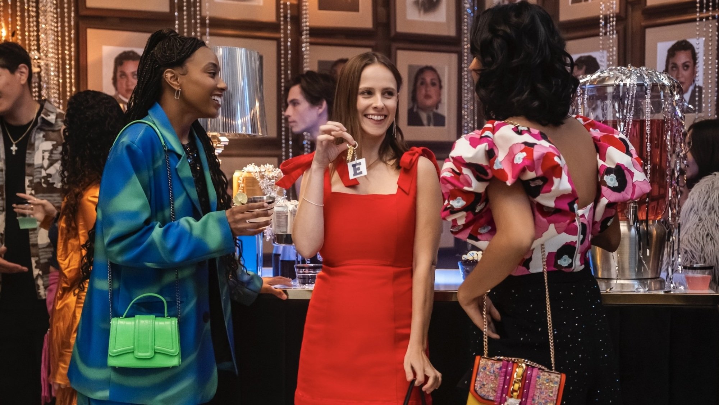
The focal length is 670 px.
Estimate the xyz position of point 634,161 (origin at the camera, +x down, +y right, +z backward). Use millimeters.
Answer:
(-104, 693, -1694)

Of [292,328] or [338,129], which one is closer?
[338,129]

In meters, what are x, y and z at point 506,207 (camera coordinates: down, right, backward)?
(0.01, 0.33, -1.50)

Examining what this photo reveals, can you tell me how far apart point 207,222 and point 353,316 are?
19.8 inches

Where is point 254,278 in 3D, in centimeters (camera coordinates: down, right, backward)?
(28, -39, -250)

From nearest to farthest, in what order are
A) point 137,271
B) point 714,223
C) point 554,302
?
point 554,302 → point 137,271 → point 714,223

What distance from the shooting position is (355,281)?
78.5 inches

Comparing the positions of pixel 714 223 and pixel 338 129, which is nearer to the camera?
pixel 338 129

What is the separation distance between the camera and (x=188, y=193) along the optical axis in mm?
1966

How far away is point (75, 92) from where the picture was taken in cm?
489

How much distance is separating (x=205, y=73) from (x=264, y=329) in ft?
3.59

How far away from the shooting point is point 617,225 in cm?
186

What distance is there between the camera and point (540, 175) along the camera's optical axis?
1.46 m

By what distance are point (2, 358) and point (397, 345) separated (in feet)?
8.25

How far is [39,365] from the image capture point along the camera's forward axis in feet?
11.7

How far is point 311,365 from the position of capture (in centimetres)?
202

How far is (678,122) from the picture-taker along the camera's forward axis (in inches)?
101

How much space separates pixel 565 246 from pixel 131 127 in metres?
1.24

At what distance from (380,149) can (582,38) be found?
3.35 m

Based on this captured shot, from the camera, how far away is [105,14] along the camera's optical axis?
16.0 ft

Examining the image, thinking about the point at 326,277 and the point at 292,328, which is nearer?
the point at 326,277

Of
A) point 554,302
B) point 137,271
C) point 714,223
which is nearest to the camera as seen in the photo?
point 554,302

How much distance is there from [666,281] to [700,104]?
2433 millimetres
